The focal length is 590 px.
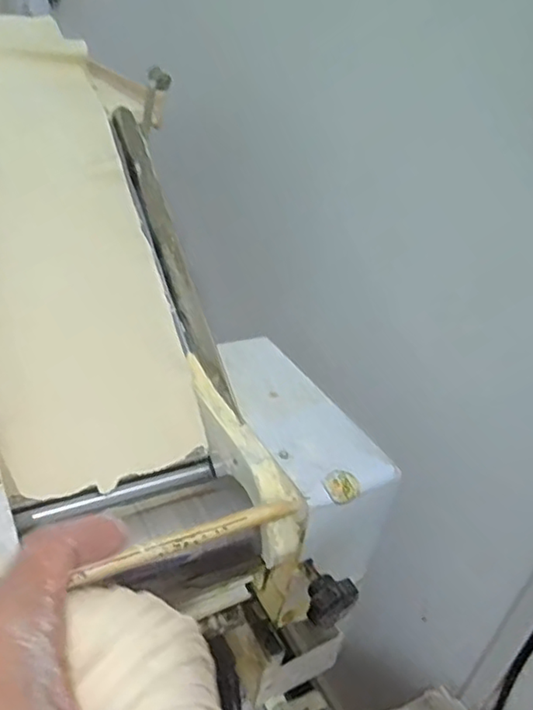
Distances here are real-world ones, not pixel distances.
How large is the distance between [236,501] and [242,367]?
0.21 m

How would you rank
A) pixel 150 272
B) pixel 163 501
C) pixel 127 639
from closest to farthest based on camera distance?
pixel 127 639 < pixel 163 501 < pixel 150 272

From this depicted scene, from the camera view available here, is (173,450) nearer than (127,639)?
No

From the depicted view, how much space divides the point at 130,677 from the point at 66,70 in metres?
0.99

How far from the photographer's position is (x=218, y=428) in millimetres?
748

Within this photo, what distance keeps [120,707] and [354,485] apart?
1.715ft

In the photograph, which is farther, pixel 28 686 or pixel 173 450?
pixel 173 450

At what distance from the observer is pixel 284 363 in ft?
2.93

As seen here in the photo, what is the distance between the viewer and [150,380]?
2.688ft

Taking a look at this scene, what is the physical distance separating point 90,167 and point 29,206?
4.85 inches

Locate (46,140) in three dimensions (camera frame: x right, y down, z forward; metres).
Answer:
(-0.346, -0.337, 0.885)

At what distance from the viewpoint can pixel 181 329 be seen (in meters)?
0.85

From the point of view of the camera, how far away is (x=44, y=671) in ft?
0.58

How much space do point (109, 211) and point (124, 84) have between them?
1.407ft

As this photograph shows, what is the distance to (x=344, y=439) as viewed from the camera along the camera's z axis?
756 mm

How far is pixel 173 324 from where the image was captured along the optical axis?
33.50 inches

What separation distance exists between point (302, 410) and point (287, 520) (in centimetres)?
15.9

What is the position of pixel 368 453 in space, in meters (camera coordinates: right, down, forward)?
(0.125, 0.120, 0.747)

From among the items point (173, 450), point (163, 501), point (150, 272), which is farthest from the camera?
point (150, 272)

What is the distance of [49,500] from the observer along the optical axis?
685mm

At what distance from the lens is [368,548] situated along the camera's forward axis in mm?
737

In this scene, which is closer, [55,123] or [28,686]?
[28,686]

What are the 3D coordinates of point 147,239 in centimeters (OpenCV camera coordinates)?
(-18.5, -17.9, 88.9)
